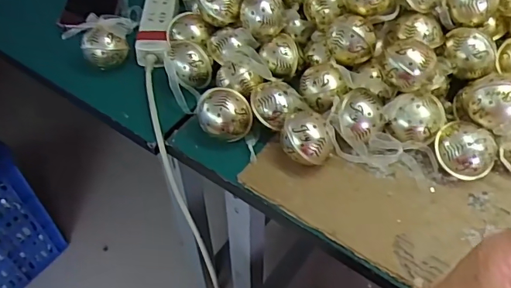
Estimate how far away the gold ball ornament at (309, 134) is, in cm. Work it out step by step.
Edges: (306, 110), (306, 165)
Actual size ≈ 5.8 cm
Size in the image = 165 − 110 = 55 px
Focal length ≈ 490 px
Depth = focal length × actual size / size in the image = 490 × 5.8 / 55 = 51.7 cm
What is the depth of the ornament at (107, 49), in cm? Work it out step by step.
Edges: (81, 48), (129, 48)
Actual size ≈ 6.2 cm
Size in the image = 129 − 81 = 48 px
Depth = focal length × actual size / size in the image = 490 × 6.2 / 48 = 63.3 cm
